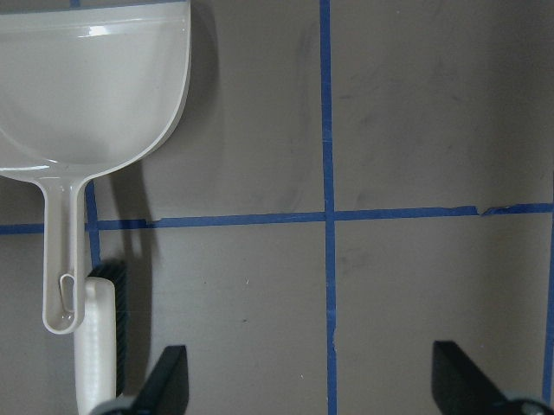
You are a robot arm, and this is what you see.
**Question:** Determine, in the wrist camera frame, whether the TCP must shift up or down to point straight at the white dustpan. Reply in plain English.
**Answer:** Go up to aim at the white dustpan.

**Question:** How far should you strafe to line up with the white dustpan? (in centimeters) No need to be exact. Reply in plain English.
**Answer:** Roughly 19 cm left for the white dustpan.

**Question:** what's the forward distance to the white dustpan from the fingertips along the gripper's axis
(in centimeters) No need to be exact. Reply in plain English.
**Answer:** 25 cm from the fingertips.

